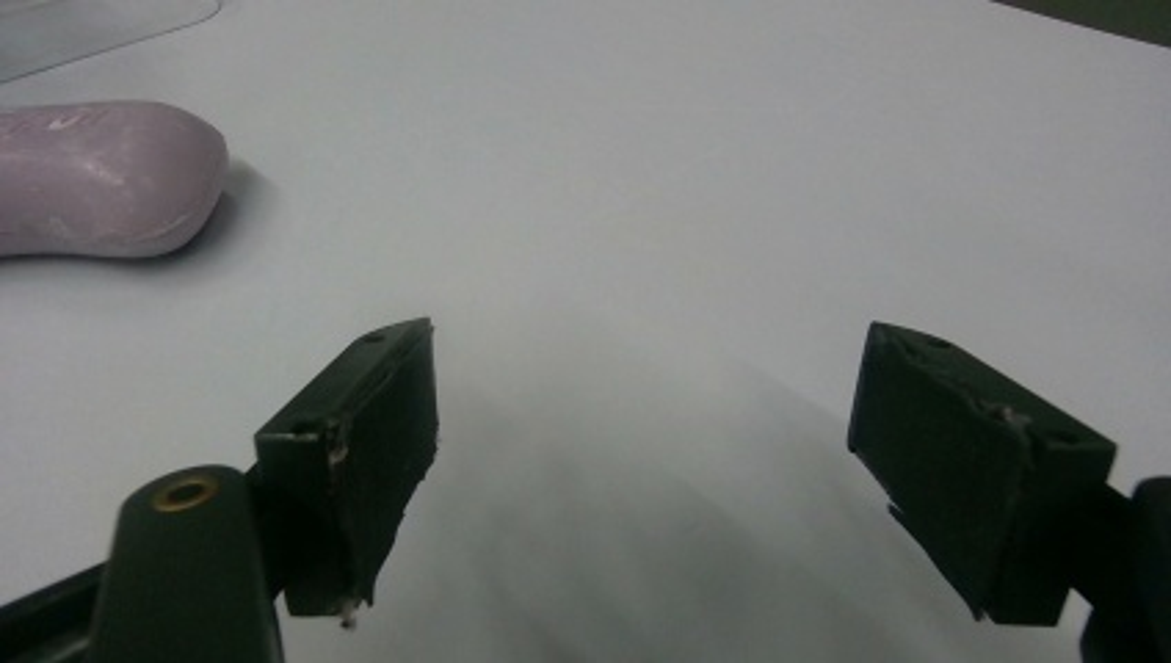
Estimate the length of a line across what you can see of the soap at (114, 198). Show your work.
Real span ≈ 4.1 cm
Opposite edges: (114, 100), (114, 258)
Apparent span = 258 − 100 = 158 px
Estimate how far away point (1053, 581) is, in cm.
6.8
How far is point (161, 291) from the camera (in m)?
0.16
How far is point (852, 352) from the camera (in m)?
0.15
